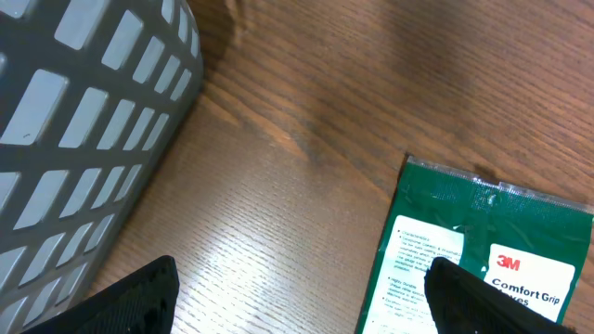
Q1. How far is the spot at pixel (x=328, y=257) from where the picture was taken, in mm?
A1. 232 millimetres.

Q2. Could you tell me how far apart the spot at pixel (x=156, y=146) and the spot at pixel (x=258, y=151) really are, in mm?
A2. 73 millimetres.

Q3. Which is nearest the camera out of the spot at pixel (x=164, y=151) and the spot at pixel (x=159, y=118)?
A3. The spot at pixel (x=159, y=118).

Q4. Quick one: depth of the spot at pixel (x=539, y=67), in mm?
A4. 229 millimetres.

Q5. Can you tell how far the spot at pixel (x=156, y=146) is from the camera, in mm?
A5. 207 millimetres.

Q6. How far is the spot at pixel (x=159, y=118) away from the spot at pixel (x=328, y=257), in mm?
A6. 155 millimetres.

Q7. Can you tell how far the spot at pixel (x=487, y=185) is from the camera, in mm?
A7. 219 millimetres.

